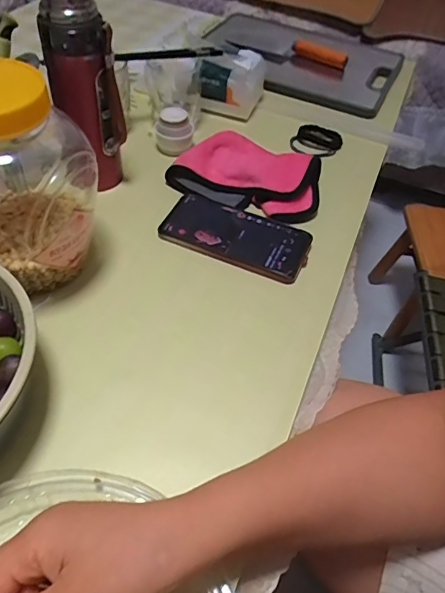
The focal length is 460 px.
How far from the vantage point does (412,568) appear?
35.3 cm

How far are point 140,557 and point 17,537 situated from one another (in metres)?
0.069

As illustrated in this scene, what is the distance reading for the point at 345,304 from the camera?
519 mm

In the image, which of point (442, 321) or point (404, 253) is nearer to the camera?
point (442, 321)

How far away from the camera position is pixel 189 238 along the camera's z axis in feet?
1.705

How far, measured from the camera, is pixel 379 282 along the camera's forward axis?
1217 millimetres

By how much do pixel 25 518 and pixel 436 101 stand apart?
131.5 centimetres

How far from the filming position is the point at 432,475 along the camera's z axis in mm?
298

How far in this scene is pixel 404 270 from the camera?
1187mm

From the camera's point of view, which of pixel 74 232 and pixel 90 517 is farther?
pixel 74 232

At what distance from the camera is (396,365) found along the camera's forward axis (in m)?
1.057

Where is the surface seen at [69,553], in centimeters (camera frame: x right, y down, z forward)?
(-7.9, 13.3, 24.1)

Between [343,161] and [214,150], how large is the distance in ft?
0.985

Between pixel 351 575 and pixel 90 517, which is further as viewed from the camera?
pixel 351 575

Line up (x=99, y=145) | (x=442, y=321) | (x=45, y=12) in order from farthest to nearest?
(x=442, y=321) > (x=99, y=145) > (x=45, y=12)

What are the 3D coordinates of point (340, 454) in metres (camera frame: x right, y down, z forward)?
(0.078, 0.104, 0.306)

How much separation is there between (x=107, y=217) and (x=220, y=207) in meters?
0.133

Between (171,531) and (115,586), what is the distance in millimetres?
37

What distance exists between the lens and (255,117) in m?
0.724

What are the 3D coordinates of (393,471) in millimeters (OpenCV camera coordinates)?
(110, 112, 298)

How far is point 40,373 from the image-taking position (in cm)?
41.8

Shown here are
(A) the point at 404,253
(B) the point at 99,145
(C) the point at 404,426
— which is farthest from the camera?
(A) the point at 404,253

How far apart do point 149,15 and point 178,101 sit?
383 mm
